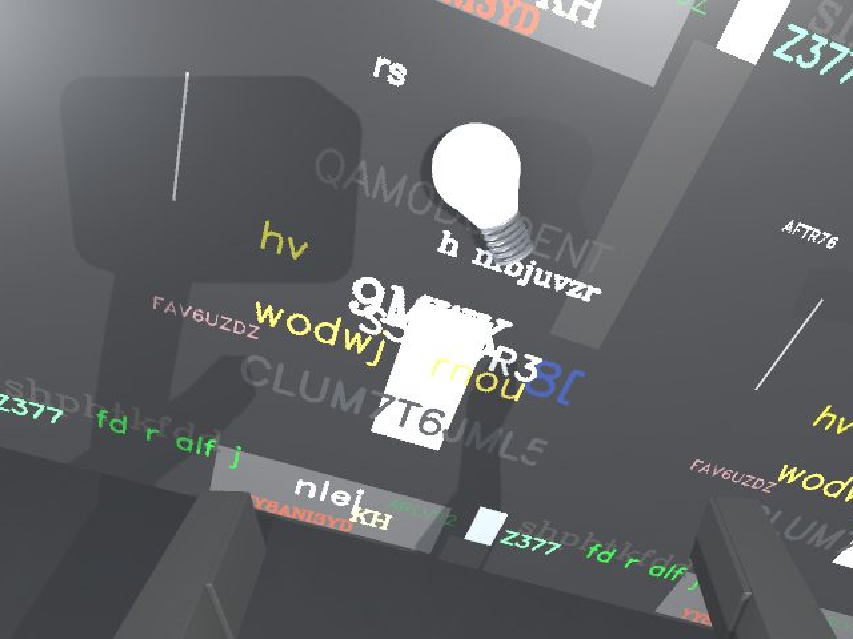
Lateral shift needed to align the end effector with the point at (783, 254) (centimeters)? Tell me briefly.

8.8 cm right, approximately.

Should the TCP slide left or right to align with the point at (608, 474)? Tell me briefly.

Right, that's it.

Is the separation between the bulb and the tool tip below 4 cm? (yes/no)

no

How far forward until the jaws are level with the point at (608, 474) (centimeters)? Tell me briefly.

About 9.6 cm.

What's the along-axis gap between the gripper tips and the point at (783, 254) (centimeters)? Tell me briefly.

Looks like 10.1 cm.

